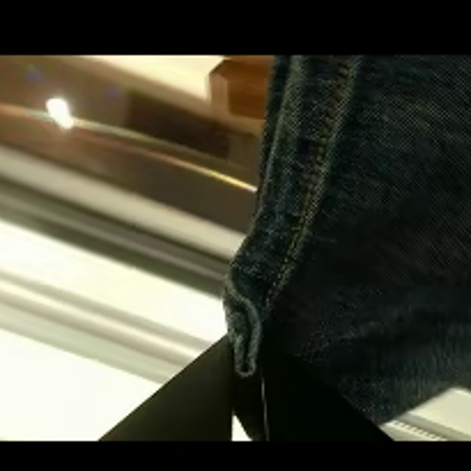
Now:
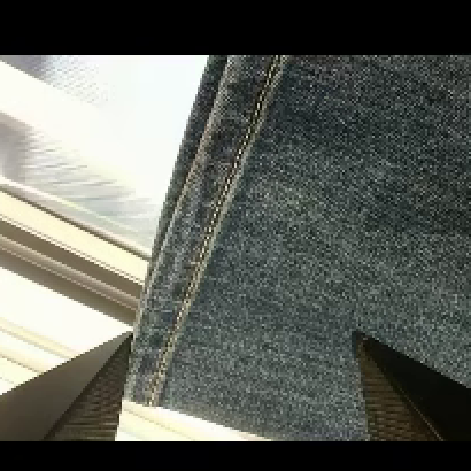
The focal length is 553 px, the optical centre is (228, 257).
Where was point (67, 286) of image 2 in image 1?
[75, 235]
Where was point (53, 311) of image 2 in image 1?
[67, 263]
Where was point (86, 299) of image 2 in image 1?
[96, 248]
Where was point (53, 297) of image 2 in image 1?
[64, 248]
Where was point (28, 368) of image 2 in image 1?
[55, 322]
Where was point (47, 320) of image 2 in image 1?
[62, 273]
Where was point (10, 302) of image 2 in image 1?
[22, 256]
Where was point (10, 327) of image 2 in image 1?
[28, 282]
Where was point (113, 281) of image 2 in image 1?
[121, 227]
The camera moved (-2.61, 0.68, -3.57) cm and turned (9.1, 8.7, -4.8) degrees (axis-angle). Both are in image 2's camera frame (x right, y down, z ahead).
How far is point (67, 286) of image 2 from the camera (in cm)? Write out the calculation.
Match in image 1: (75, 235)
Lens distortion: small
Corrected for the turn = (75, 235) rotated by (-9.1, -8.7, 4.8) degrees = (-22, 307)
Disparity in x = -22 − 67 = -89 px
Pixels from centre = -22 − 228 = -250 px
Depth = (focal length × move right − pixels from centre × move ahead) ÷ disparity = (553 × (-2.61) − (-250) × (-3.57)) ÷ (-89) = (-1443.33 − 892.5) ÷ (-89) = -2335.83 ÷ (-89) = 26.2 cm
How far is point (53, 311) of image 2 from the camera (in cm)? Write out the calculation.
Match in image 1: (67, 263)
Lens distortion: small
Corrected for the turn = (67, 263) rotated by (-9.1, -8.7, 4.8) degrees = (-36, 337)
Disparity in x = -36 − 53 = -89 px
Pixels from centre = -36 − 228 = -264 px
Depth = (focal length × move right − pixels from centre × move ahead) ÷ disparity = (553 × (-2.61) − (-264) × (-3.57)) ÷ (-89) = (-1443.33 − 942.48) ÷ (-89) = -2385.81 ÷ (-89) = 26.8 cm
